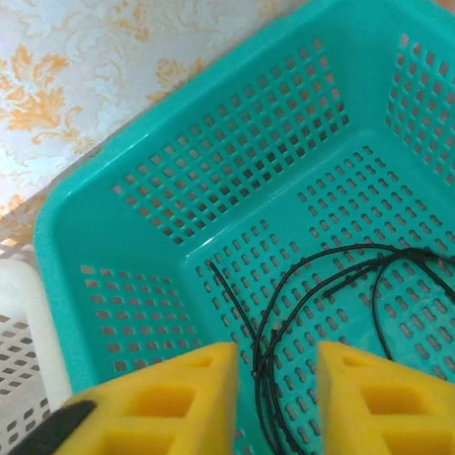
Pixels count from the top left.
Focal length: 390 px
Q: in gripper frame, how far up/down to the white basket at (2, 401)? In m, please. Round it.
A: down by 0.18 metres
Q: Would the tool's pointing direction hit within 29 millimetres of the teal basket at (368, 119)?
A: no
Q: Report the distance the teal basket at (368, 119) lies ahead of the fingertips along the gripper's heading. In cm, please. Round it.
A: about 23 centimetres
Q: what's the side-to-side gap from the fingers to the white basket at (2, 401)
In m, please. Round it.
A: left by 0.21 metres
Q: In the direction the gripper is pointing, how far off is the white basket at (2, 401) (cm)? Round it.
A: about 13 centimetres
